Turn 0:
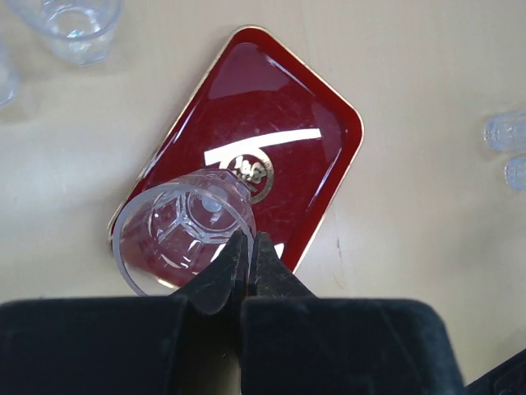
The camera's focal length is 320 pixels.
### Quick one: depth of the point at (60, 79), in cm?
24.2 centimetres

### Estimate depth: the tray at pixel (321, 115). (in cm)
32.9 centimetres

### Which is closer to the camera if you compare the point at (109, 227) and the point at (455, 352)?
The point at (109, 227)

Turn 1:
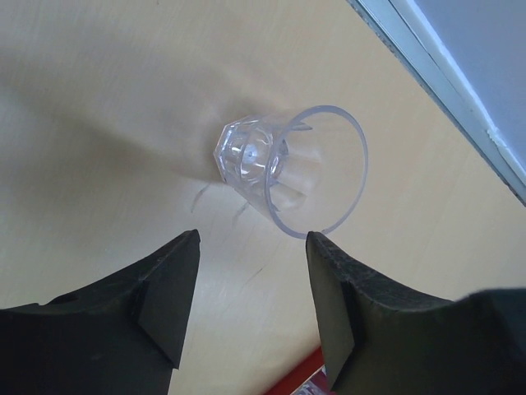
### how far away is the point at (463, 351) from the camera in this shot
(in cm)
3.9 centimetres

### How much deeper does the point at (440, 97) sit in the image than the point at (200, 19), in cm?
13.8 centimetres

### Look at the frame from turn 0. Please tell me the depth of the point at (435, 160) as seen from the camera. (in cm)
40.6 centimetres

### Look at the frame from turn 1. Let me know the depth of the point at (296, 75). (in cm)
21.2 centimetres

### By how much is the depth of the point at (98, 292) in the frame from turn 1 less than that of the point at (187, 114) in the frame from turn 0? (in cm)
19.5 centimetres

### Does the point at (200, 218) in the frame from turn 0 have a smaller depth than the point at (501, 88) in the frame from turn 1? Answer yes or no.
Yes

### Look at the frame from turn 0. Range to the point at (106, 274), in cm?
26.1 centimetres

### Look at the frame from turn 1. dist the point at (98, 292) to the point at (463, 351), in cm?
7.7 centimetres

